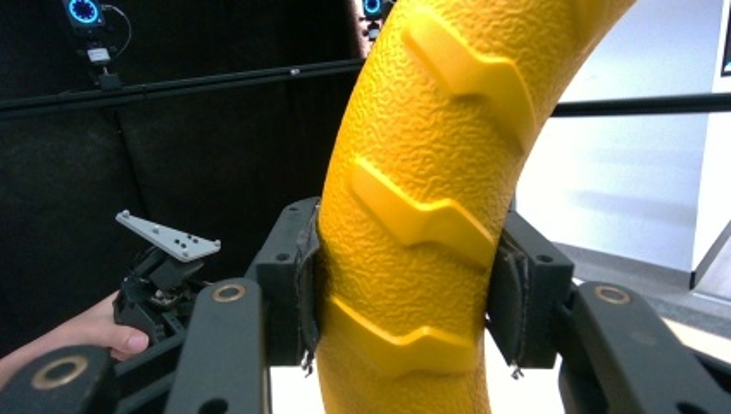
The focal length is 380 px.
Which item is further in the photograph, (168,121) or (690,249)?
(690,249)

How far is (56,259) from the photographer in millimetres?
969

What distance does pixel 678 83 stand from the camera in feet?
4.225

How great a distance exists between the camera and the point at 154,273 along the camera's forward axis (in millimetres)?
327

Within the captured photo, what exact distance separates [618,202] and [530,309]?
179.7 cm

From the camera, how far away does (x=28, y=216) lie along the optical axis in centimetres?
92.3

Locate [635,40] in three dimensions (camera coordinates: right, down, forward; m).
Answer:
(0.975, -0.599, 1.340)

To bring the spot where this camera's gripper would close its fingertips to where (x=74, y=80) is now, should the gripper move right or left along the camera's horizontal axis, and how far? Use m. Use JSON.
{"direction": "left", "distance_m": 0.741}

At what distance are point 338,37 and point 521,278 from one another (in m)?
1.497

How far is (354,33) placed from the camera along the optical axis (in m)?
1.416

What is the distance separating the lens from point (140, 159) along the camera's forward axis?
106.9 cm

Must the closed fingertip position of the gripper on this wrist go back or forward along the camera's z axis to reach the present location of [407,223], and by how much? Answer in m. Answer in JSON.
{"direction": "back", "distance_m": 0.044}

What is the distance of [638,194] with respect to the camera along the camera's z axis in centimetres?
148.1

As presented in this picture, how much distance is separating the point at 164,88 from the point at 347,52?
0.712m

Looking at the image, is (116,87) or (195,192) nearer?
(116,87)

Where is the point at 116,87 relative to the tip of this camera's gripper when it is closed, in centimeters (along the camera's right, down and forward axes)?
(-62.5, -30.3, 81.0)

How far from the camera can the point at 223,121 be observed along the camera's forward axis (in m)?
1.201

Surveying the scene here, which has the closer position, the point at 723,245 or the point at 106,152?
the point at 106,152

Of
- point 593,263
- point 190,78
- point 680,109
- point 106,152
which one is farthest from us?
point 593,263

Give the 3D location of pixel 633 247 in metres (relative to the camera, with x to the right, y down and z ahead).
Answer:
(1.124, 0.171, 1.555)

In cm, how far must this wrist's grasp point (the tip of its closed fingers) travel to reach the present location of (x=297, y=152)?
131.0

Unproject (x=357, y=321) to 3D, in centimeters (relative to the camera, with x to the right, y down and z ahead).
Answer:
(-0.1, 2.3, 7.5)

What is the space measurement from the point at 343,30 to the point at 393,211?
1.514 m

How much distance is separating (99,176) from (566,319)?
1.214 meters

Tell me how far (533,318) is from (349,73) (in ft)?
4.842

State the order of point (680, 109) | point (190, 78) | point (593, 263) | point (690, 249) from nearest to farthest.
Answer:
1. point (680, 109)
2. point (190, 78)
3. point (690, 249)
4. point (593, 263)

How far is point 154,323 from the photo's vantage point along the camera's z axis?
0.306 m
